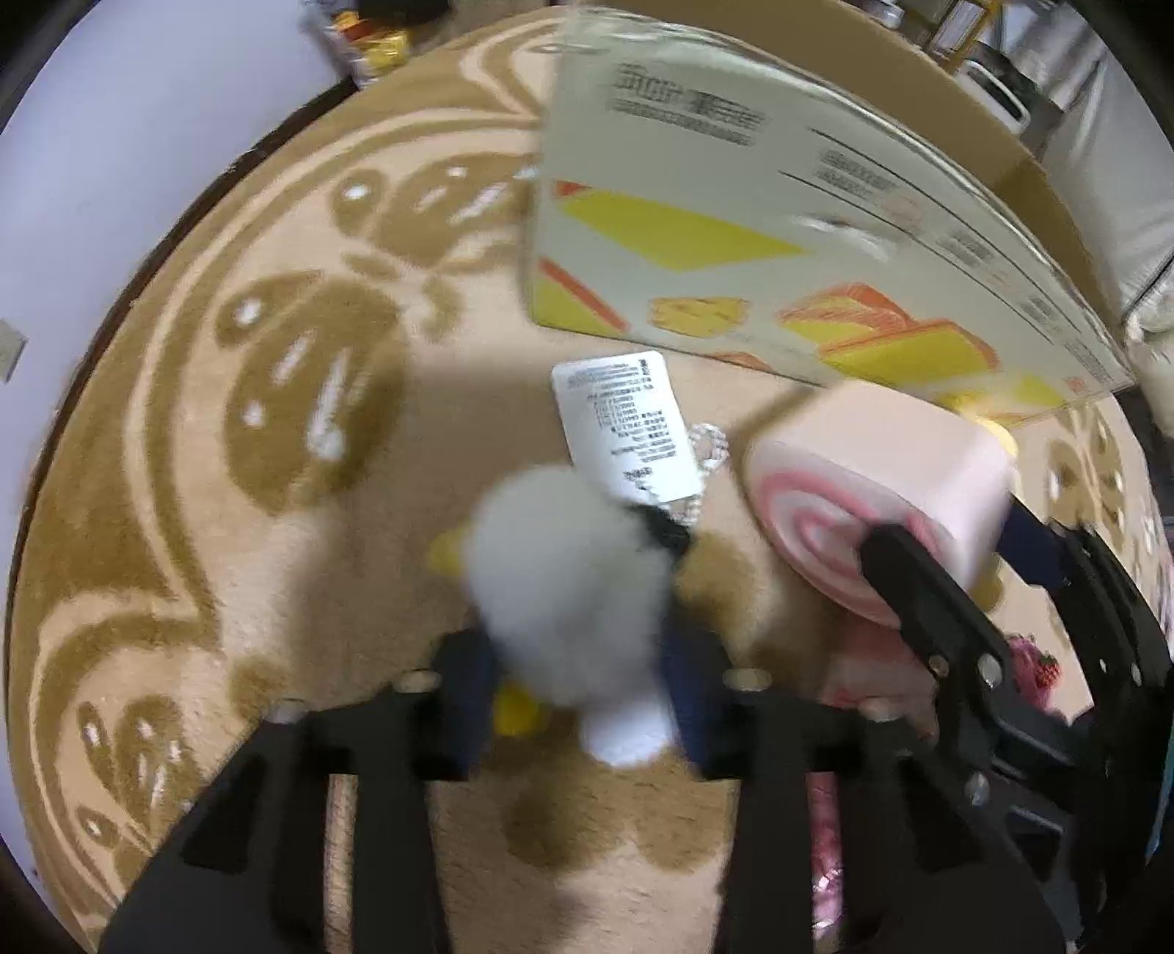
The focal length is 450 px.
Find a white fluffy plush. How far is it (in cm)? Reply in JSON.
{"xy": [580, 617], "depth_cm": 9.6}
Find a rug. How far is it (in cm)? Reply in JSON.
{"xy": [328, 372], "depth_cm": 14.2}
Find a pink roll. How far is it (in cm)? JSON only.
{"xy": [866, 455], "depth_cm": 10.5}
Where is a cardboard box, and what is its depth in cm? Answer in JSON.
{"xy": [723, 207], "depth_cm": 8.1}
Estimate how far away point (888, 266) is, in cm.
8.4
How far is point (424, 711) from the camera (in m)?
0.073
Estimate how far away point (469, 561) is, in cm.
10.1
